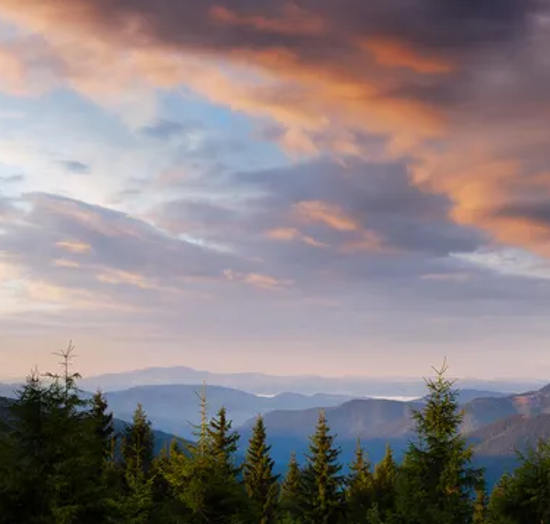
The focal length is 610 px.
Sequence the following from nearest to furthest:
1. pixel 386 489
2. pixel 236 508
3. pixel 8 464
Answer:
1. pixel 8 464
2. pixel 236 508
3. pixel 386 489

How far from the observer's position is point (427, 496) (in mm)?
32849

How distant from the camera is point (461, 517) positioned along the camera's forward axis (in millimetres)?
32790

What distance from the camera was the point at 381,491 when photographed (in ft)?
222

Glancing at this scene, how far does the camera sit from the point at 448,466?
3321 cm

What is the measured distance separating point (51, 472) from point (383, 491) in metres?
46.4

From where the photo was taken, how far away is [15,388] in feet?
98.4

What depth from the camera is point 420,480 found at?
1316 inches

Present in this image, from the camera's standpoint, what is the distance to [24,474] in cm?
2974

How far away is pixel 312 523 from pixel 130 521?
1301 inches

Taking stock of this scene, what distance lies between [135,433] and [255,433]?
14.1m

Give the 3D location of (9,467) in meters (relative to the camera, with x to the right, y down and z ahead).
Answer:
(-12.83, 10.06, 29.94)

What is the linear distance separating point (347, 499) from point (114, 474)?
3253 cm

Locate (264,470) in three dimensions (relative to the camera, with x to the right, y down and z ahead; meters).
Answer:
(-1.10, 22.51, 64.61)

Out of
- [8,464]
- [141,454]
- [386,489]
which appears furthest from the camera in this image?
[386,489]

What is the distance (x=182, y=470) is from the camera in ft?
115

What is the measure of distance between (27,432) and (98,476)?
16.2 ft

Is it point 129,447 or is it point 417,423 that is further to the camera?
point 129,447

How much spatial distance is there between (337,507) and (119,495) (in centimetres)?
3317

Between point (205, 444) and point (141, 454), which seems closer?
point (205, 444)

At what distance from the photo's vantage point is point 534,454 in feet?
129

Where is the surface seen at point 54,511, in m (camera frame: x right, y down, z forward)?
(-10.40, 11.92, 29.14)

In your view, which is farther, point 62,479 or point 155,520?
point 155,520
